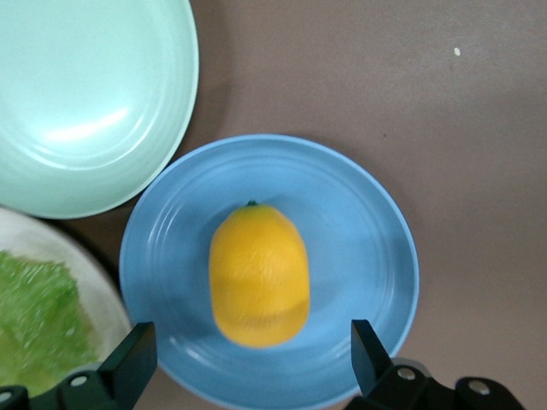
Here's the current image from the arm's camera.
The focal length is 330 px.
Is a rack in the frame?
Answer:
Nope.
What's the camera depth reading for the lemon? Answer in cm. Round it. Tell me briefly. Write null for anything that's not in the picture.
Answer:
18cm from the camera.
